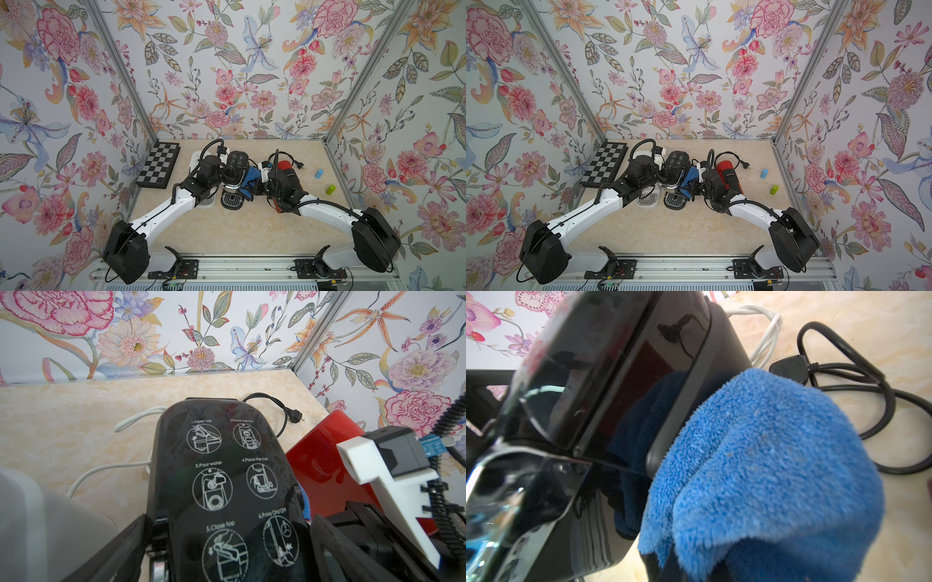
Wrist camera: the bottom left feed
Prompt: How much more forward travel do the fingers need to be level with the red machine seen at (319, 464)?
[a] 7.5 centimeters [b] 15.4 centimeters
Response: [b]

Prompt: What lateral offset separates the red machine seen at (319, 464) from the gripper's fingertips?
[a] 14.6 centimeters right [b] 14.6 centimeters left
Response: [a]

